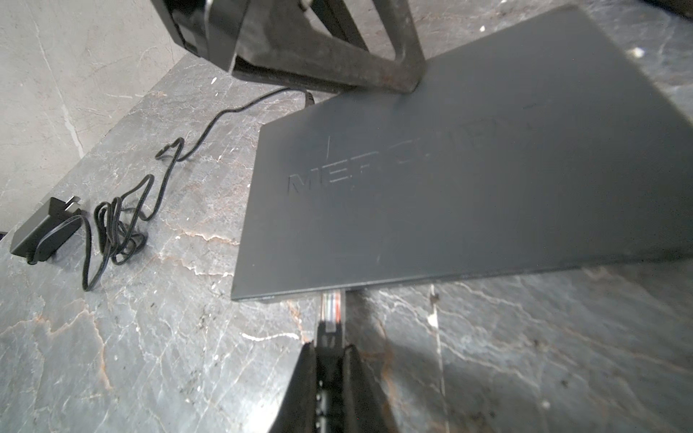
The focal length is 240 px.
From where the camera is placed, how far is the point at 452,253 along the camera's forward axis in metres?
0.082

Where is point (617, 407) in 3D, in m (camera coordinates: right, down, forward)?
(0.081, 0.050, 0.069)

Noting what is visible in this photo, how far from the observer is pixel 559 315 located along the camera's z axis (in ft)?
0.266

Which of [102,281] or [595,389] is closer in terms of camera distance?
[595,389]

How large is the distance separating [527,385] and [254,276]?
0.108m

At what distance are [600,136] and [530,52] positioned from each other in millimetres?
49

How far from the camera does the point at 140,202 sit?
20.3 cm

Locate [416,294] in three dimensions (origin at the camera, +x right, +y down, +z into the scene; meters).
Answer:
(0.035, 0.030, 0.101)

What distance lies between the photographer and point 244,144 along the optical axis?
200 millimetres

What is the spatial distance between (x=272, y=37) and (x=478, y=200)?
84 millimetres

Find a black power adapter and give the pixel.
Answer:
(41, 232)

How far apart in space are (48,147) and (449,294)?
588 millimetres

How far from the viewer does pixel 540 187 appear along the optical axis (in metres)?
0.081

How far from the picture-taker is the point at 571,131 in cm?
8.7

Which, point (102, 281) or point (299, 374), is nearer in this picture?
point (299, 374)

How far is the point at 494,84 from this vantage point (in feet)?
0.349

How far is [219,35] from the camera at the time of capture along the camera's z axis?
72 mm

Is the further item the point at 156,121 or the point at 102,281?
the point at 156,121

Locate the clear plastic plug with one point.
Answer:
[332, 311]
